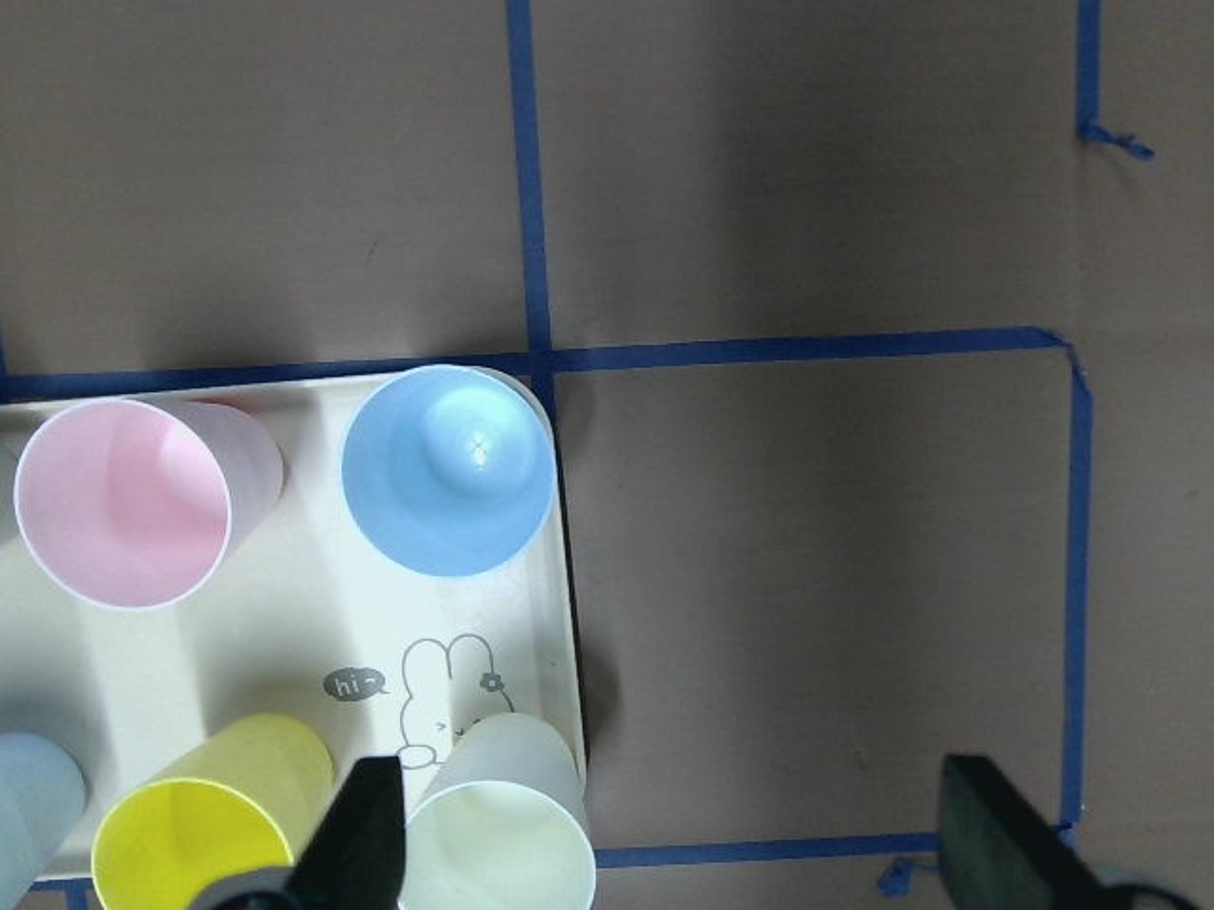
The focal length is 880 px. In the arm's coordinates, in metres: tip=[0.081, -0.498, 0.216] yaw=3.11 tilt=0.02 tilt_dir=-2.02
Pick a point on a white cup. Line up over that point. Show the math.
White cup: at (499, 838)
Where the gripper would land: (638, 536)
Error right in the image ≈ -0.066 m
Error up in the image ≈ -0.137 m
Image right, in the arm's axes = (cos(yaw), sin(yaw)) = (cos(3.11), sin(3.11)) = (-1.000, 0.032)
Image up, in the arm's axes = (-sin(yaw), cos(yaw)) = (-0.032, -1.000)
Move = error right × image right + error up × image up = -0.066 × (-1.000, 0.032) + (-0.137) × (-0.032, -1.000) = (0.070, 0.135) m
Goal = tip + move = (0.081, -0.498) + (0.070, 0.135) = (0.151, -0.363) m
Length of the move = √(0.070² + 0.135²) = 0.152 m
Lined up before moving (within 0.02 m)? 0.152 ≥ 0.02, so no
